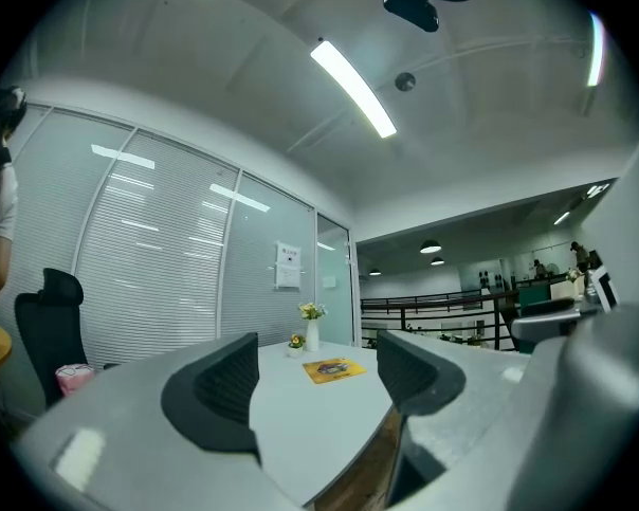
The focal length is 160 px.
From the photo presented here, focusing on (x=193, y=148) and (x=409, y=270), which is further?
(x=409, y=270)

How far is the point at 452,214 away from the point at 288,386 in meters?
2.622

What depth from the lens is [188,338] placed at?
85.5cm

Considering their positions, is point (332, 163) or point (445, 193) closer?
point (445, 193)

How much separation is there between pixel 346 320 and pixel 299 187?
82.89 inches

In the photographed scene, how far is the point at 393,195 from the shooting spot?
98.71 inches

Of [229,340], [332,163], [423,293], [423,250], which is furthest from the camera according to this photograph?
[423,293]

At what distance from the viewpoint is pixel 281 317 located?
1480 mm

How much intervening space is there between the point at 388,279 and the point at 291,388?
19.885ft

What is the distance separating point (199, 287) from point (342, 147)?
8.841 feet

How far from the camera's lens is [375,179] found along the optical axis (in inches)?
109.10

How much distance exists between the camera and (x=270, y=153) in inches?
66.72

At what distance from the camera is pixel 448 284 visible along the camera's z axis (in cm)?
462.2

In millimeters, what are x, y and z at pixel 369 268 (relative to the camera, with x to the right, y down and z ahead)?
(1990, 505, 6146)

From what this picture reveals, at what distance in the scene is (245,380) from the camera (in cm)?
6.5

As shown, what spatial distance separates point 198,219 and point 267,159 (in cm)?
108.7

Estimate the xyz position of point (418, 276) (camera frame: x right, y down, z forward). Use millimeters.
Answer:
(3680, 788, 5369)

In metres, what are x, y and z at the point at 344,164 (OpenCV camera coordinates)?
(0.460, -1.685, 2.699)

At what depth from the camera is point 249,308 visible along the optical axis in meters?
1.262

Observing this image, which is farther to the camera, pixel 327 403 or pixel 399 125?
pixel 399 125

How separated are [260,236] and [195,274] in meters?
0.678

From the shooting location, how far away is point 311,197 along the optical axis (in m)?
2.122

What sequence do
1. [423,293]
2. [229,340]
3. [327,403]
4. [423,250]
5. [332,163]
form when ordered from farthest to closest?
[423,293]
[423,250]
[332,163]
[327,403]
[229,340]
